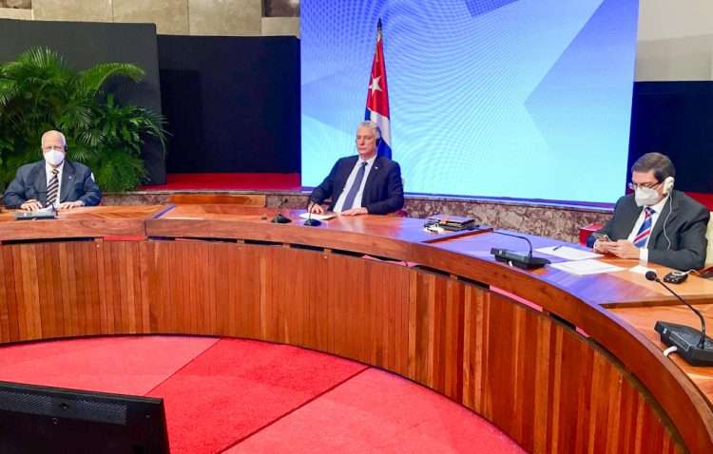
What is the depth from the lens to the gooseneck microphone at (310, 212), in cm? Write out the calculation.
Edge pixels: (313, 204), (313, 226)
Real size parallel to the image plane ≈ 12.7 cm
Size in pixels = 226 − 204 = 22 px
Focal length ≈ 690 px
Distance = focal length × real size / size in pixels = 690 × 12.7 / 22 = 398.3 cm
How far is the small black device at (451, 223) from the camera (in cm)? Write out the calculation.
Edge pixels: (423, 224), (478, 224)
Real size parallel to the image plane ≈ 29.2 cm
Size in pixels = 478 − 423 = 55 px
Distance = focal length × real size / size in pixels = 690 × 29.2 / 55 = 366.3 cm
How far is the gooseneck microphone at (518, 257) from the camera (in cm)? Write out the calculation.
Edge pixels: (491, 248), (550, 263)
Real size parallel to the image plane ≈ 24.8 cm
Size in pixels = √((550 − 491)² + (263 − 248)²) = 61 px
Distance = focal length × real size / size in pixels = 690 × 24.8 / 61 = 280.5 cm
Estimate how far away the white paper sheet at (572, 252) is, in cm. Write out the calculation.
Edge pixels: (535, 249), (601, 256)
Real size parallel to the image plane ≈ 29.8 cm
Size in pixels = √((601 − 535)² + (256 − 249)²) = 66 px
Distance = focal length × real size / size in pixels = 690 × 29.8 / 66 = 311.5 cm
